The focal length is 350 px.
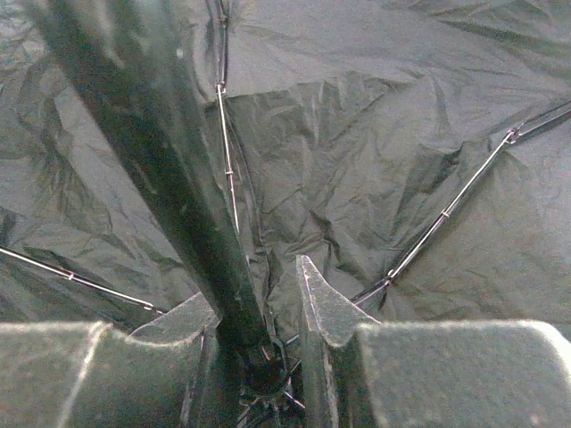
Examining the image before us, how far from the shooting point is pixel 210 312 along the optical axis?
0.09m

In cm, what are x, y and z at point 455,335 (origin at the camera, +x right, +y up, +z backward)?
(1.6, -1.1, -3.3)

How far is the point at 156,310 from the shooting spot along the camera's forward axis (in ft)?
0.93

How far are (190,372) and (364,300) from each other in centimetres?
23.7

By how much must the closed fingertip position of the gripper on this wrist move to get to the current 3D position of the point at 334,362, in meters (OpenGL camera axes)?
(0.012, 0.000, 0.103)

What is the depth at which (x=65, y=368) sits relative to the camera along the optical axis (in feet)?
0.11

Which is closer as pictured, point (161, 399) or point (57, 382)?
point (57, 382)

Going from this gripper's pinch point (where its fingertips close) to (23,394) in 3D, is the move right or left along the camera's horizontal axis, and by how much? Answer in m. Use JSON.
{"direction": "left", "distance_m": 0.017}

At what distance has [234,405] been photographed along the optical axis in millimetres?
101

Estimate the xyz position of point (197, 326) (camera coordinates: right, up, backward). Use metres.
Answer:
(-0.020, -0.024, -0.076)

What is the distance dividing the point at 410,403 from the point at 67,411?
3.0cm

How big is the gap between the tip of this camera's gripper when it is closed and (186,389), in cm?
9.2

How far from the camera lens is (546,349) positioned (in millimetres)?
32

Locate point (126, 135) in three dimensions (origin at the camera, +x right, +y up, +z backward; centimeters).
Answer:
(-2.0, 1.0, -4.4)

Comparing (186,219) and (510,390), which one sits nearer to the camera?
(510,390)

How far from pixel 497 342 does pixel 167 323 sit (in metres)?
0.07

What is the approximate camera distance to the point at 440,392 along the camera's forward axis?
1.16 inches

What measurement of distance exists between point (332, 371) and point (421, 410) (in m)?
0.02

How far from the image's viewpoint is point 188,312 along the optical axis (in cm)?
8.5

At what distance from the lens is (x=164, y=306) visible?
0.934ft

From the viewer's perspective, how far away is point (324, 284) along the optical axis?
0.11m

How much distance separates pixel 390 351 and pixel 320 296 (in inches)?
2.54

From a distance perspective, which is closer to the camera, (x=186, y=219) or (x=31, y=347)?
(x=31, y=347)
